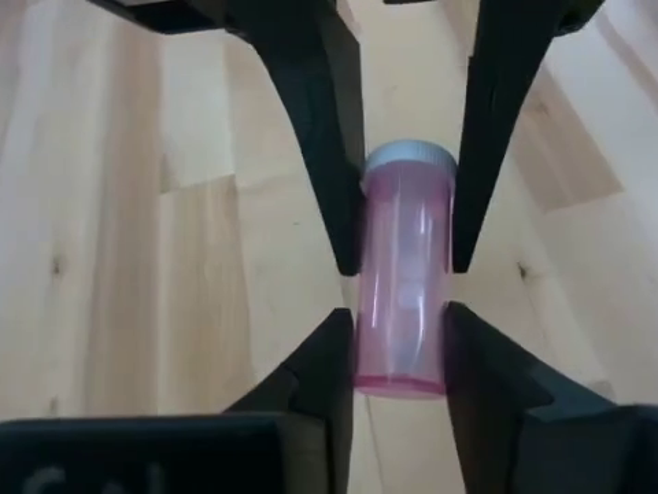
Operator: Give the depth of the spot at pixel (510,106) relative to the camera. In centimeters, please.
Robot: 9.6 centimeters
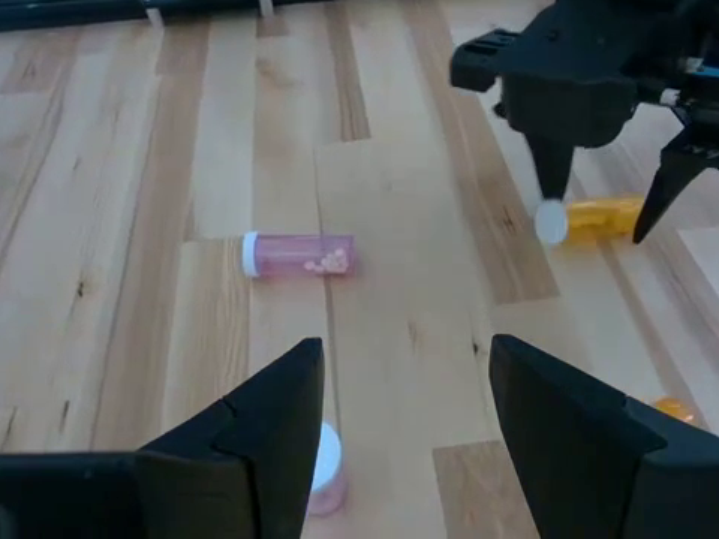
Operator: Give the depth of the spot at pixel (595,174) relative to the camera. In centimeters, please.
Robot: 33.2 centimeters
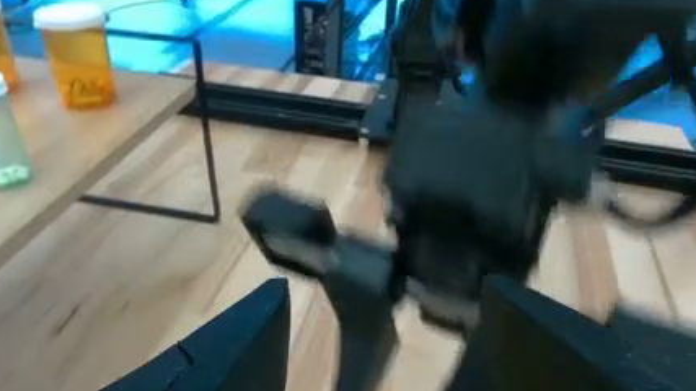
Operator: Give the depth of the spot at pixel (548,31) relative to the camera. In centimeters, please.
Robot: 18.3 centimeters
